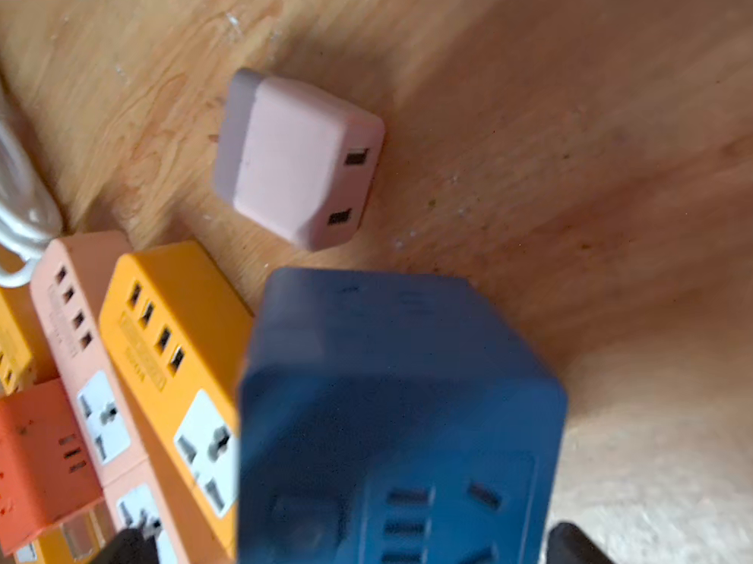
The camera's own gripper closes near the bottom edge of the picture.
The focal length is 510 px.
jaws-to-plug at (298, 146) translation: left by 15 millimeters / up by 50 millimeters / forward by 83 millimeters
